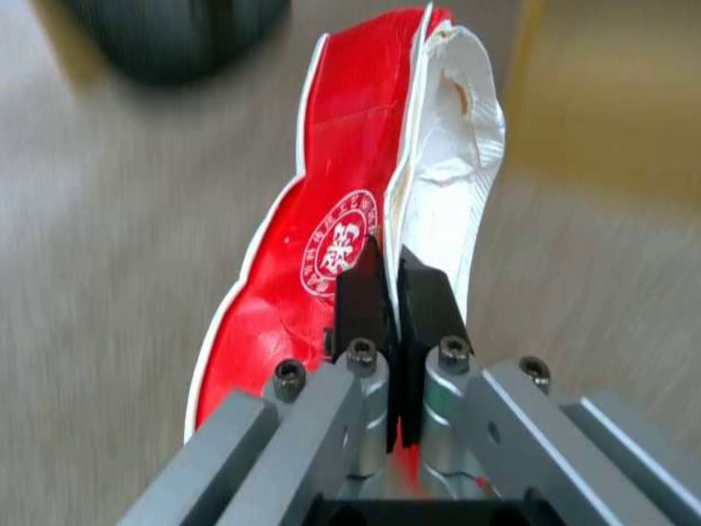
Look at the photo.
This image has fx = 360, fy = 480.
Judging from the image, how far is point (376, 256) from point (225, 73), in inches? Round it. 22 in
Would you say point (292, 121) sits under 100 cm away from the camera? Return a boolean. True
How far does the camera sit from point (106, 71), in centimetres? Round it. 63 cm
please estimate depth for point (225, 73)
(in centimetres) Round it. 59 cm
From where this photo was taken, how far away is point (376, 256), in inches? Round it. 5 in
